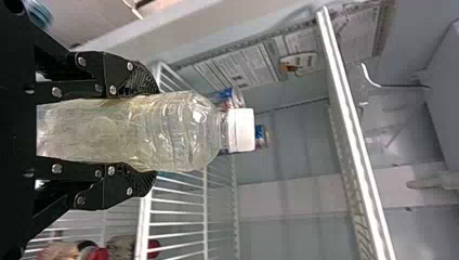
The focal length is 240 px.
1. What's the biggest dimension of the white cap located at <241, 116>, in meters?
0.029 m
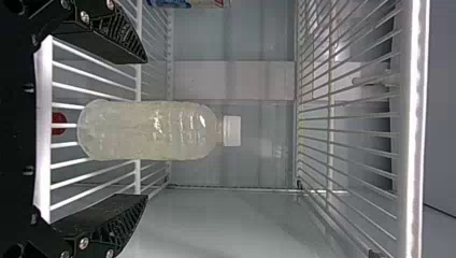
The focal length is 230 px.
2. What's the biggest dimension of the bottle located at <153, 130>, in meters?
0.151 m
